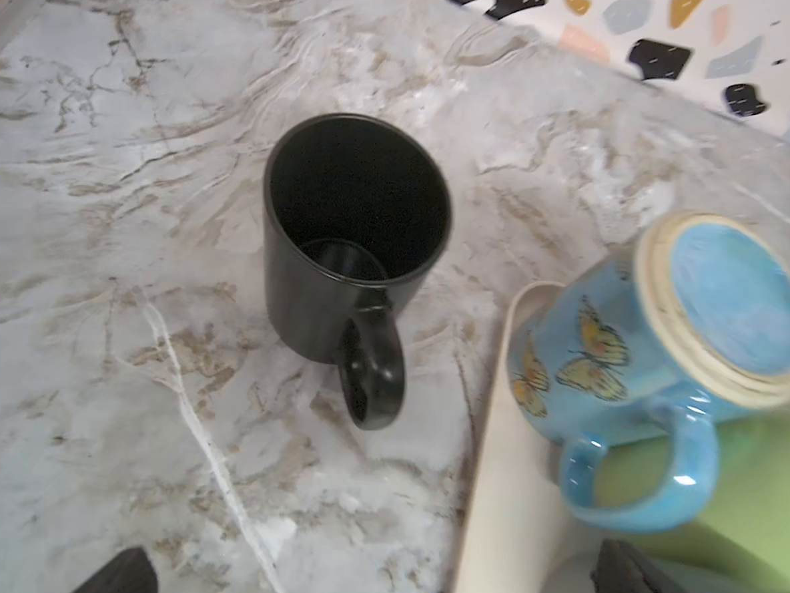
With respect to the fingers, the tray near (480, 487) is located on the right.
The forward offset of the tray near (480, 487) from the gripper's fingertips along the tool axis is 12 cm.
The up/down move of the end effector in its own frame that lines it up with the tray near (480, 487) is 10 cm down.
